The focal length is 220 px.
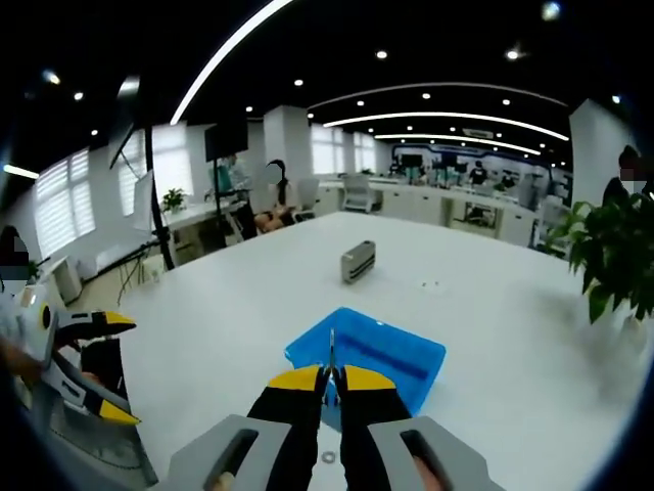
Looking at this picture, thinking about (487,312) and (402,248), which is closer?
(487,312)

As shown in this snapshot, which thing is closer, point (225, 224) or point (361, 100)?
point (225, 224)

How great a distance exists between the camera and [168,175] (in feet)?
10.053

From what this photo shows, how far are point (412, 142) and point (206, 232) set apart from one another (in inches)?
221.72

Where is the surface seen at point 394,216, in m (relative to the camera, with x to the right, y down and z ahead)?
(0.845, -0.600, 2.681)

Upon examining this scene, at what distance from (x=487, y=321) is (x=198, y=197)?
15.549ft

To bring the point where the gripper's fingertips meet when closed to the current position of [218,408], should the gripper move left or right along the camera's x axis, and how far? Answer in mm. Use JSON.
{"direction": "left", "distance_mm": 147}

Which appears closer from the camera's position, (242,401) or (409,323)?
(242,401)

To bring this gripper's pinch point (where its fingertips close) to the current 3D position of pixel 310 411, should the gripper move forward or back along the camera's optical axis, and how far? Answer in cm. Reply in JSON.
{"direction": "back", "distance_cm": 6.3}

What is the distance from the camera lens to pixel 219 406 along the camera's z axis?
0.207 metres

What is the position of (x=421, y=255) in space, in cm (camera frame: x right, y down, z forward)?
(28.0, -2.2, 62.0)

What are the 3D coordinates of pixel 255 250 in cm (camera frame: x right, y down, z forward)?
(-25.9, -4.4, 72.8)

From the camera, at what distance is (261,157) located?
437.4 cm

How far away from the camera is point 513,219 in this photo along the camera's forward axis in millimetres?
1706

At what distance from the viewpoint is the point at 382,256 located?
2.040ft

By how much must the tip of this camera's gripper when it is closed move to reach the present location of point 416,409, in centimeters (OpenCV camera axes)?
(7.8, 7.8, 3.3)

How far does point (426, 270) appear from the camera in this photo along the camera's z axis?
0.527 metres

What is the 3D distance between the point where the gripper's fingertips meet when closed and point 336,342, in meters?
0.203

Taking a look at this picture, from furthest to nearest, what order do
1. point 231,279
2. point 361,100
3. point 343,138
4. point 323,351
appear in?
1. point 343,138
2. point 361,100
3. point 231,279
4. point 323,351

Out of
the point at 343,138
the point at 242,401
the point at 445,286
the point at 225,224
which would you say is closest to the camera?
the point at 242,401

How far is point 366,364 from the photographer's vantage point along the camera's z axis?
27.6 centimetres

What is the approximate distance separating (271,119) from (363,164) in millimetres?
3070

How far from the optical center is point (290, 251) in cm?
69.7

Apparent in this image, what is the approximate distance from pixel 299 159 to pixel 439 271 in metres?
4.283

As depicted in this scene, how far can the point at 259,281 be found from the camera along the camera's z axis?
51.6 cm

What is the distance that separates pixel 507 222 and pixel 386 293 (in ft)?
7.671
